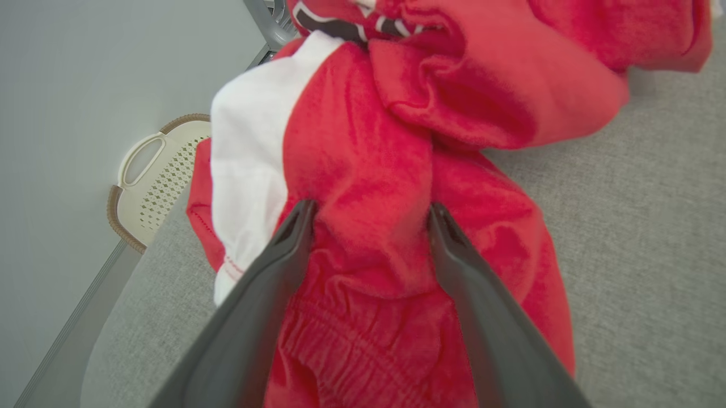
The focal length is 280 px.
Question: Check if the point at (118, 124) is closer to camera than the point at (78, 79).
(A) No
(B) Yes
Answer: A

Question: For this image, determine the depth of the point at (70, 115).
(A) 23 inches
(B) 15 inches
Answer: B

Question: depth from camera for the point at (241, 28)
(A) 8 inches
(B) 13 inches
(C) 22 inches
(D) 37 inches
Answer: C

